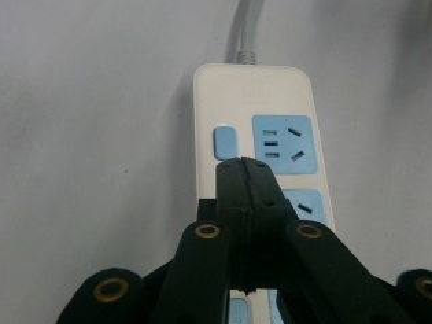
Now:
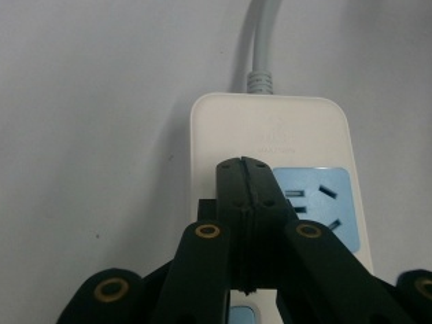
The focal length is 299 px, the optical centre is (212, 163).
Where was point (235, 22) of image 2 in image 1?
[227, 14]
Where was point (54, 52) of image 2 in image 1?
[89, 39]
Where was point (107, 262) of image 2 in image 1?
[134, 189]
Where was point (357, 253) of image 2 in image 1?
[315, 175]
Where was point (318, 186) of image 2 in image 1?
[287, 128]
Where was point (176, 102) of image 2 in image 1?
[182, 75]
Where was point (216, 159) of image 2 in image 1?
[213, 109]
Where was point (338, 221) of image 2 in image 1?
[301, 152]
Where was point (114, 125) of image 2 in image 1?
[136, 92]
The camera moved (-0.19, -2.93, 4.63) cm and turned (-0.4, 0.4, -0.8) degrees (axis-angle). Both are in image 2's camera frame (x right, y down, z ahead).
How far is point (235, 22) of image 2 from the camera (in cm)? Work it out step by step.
In image 1: (227, 14)
Lens distortion: small
Corrected for the turn = (227, 14) rotated by (0.4, -0.4, 0.8) degrees = (227, 12)
Parallax in y = 12 − 22 = -10 px
Pixels from centre = 12 − 163 = -151 px
Depth = (focal length × move down − pixels from centre × move ahead) / parallax = (299 × (-2.93) − (-151) × 4.63) / (-10) = (-876.07 − (-699.13)) / (-10) = -176.94 / (-10) = 17.7 cm
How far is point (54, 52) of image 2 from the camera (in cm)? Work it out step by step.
In image 1: (89, 39)
Lens distortion: small
Corrected for the turn = (89, 39) rotated by (0.4, -0.4, 0.8) degrees = (88, 34)
Parallax in x = 88 − 54 = 34 px
Pixels from centre = 88 − 212 = -124 px
Depth = (focal length × move right − pixels from centre × move ahead) / parallax = (299 × (-0.19) − (-124) × 4.63) / 34 = (-56.81 − (-574.12)) / 34 = 517.31 / 34 = 15.2 cm
